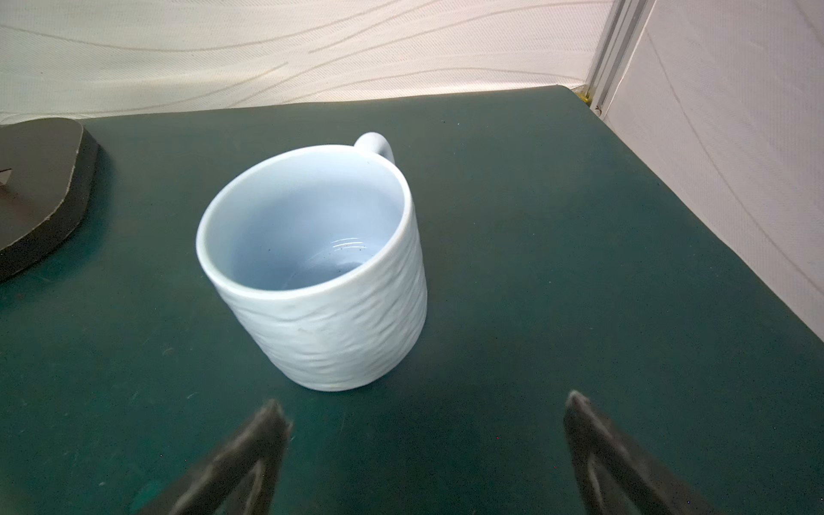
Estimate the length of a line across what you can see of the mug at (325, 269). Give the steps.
Actual size ≈ 12.8 cm
Endpoints: (272, 157), (377, 379)
Apparent size = sqrt((377 - 272)^2 + (379 - 157)^2) = 246 px
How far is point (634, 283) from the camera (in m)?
0.21
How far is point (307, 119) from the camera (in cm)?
36.9
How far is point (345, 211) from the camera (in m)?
0.19
